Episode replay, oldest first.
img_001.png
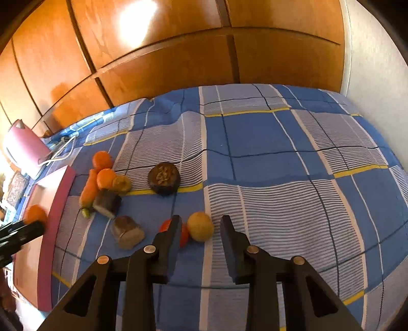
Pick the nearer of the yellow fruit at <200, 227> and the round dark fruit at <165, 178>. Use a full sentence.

Looking at the yellow fruit at <200, 227> and the round dark fruit at <165, 178>, the camera sits closer to the yellow fruit.

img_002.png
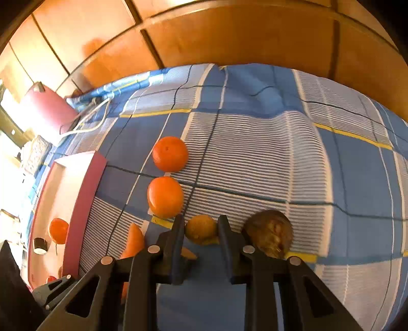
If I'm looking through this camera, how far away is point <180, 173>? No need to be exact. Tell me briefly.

Point <180, 173> sits 7 inches from the camera.

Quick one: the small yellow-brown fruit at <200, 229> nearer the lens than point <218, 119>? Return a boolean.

True

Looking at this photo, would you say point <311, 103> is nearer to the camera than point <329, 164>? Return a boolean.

False

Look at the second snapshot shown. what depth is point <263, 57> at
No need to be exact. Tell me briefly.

Measured from the camera, point <263, 57> is 9 inches away.

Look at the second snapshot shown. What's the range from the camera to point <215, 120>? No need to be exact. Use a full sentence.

The distance from the camera to point <215, 120> comes out to 8 inches.

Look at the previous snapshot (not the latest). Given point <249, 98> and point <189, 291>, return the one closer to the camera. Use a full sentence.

Between point <189, 291> and point <249, 98>, the nearer to the camera turns out to be point <189, 291>.

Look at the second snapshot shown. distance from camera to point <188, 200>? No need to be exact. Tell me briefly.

The camera sees point <188, 200> at a depth of 6 inches.

